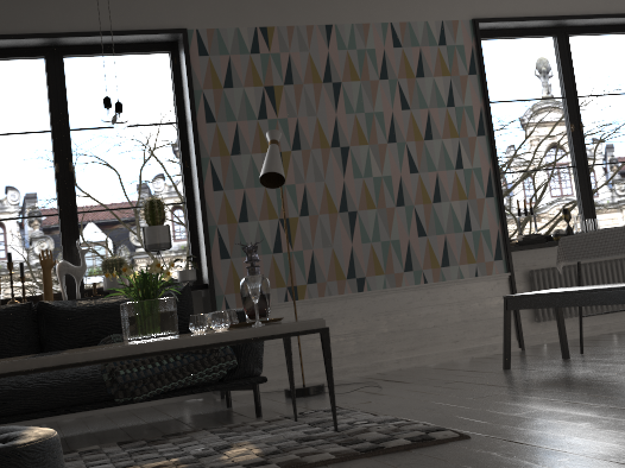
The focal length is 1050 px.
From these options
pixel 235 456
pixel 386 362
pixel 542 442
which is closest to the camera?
pixel 542 442

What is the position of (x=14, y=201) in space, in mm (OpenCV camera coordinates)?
(-10214, -1169, 37232)

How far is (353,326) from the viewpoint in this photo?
772cm

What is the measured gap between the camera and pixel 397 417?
4973 millimetres

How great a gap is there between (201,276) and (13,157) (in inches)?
1232

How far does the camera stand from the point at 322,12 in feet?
25.9

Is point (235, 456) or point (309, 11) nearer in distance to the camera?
point (235, 456)

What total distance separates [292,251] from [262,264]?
25 centimetres

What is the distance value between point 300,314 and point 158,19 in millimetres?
2340

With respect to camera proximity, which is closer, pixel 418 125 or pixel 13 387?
pixel 13 387

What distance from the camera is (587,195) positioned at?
8564 millimetres

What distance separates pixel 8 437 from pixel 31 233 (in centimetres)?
3550

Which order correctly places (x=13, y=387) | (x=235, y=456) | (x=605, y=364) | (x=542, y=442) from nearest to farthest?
(x=542, y=442)
(x=235, y=456)
(x=13, y=387)
(x=605, y=364)

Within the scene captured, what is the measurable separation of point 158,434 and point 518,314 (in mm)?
3374

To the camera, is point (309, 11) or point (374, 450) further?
point (309, 11)

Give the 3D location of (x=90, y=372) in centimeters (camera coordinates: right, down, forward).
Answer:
(-114, 71, 563)

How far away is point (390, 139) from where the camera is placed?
26.0 ft

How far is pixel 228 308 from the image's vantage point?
295 inches

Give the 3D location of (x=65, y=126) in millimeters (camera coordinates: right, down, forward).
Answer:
(-1723, -761, 7509)

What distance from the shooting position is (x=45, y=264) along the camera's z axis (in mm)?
7266

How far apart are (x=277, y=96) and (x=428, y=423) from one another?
12.2ft

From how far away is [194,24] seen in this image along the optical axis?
7615mm

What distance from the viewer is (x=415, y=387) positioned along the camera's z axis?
6258mm
